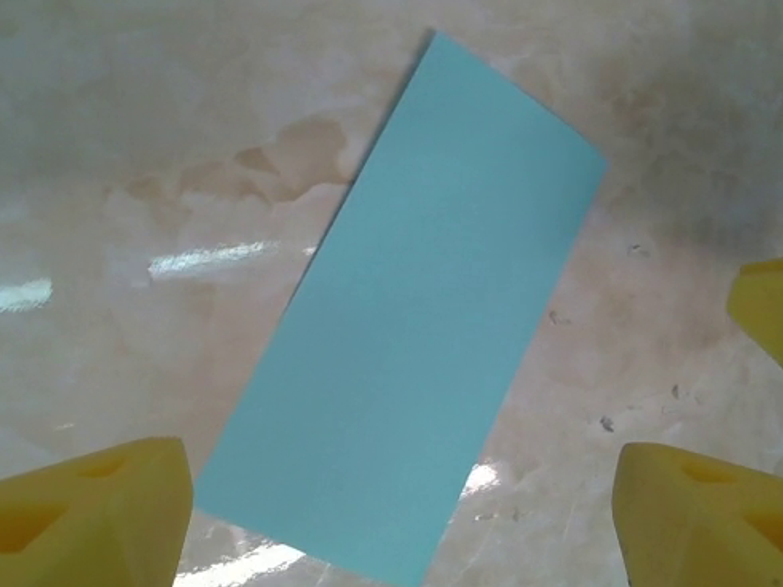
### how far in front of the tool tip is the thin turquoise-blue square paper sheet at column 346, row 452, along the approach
4.0 in

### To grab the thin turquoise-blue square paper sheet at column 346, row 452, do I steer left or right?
left

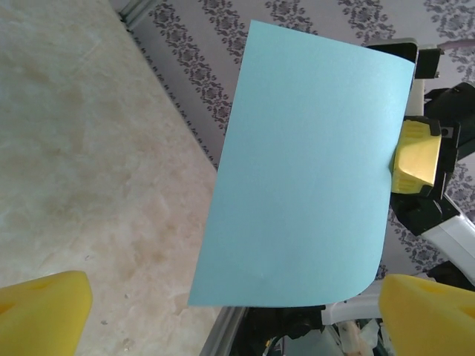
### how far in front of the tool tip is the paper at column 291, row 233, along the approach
2.1 in

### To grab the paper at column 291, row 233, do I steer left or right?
right

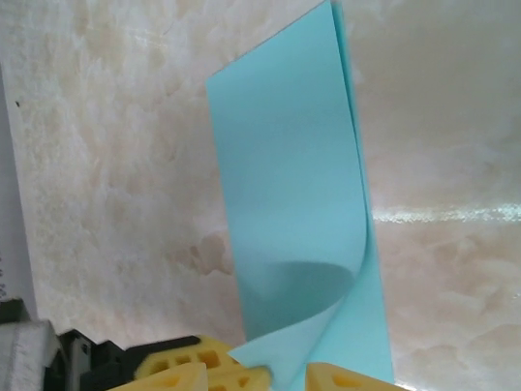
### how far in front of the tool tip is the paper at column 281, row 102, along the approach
5.4 in

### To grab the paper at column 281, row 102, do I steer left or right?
right

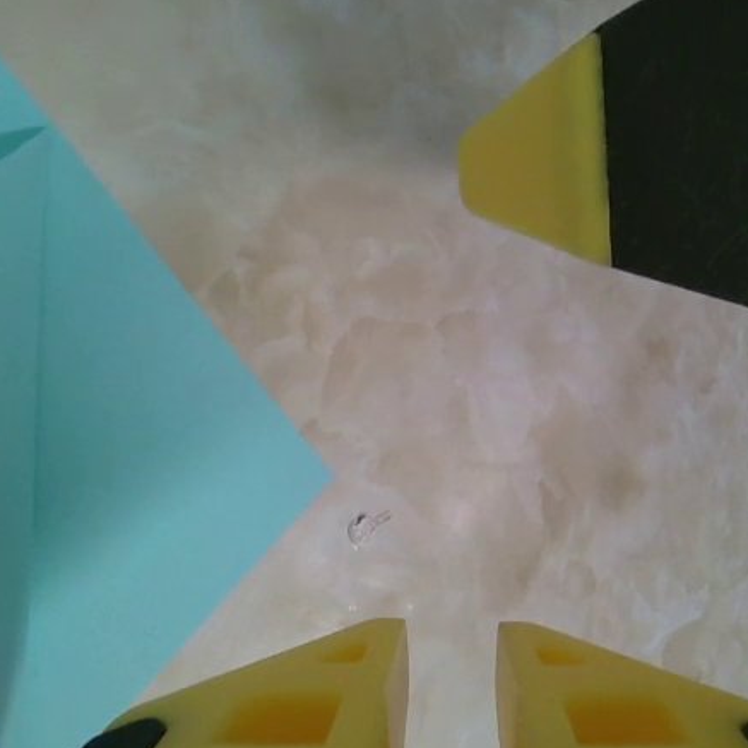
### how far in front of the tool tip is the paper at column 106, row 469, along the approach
1.8 in

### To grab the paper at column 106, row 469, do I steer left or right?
left

